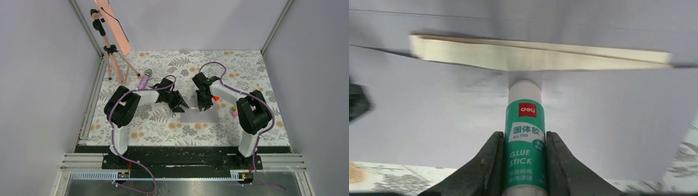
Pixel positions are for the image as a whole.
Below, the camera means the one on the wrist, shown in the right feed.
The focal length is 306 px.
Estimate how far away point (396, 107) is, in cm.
17.9
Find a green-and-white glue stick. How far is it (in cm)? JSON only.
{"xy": [526, 161], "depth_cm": 12.2}
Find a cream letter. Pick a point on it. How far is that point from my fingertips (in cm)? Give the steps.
Where the fingertips would meet: at (525, 138), depth ≈ 14.9 cm
Cream letter: at (535, 54), depth ≈ 15.4 cm
Forward = object depth − fingertip depth = 15.4 − 14.9 = 0.5 cm
Right of the fingertips ≈ 0.5 cm
Down from the fingertips ≈ -4.2 cm
Total distance = √(forward² + right² + down²) = √(0.5² + 0.5² + (-4.2)²) = 4.3 cm
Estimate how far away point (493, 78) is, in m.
0.164
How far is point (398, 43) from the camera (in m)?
0.152
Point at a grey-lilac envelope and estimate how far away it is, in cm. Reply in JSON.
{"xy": [437, 104], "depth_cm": 17.6}
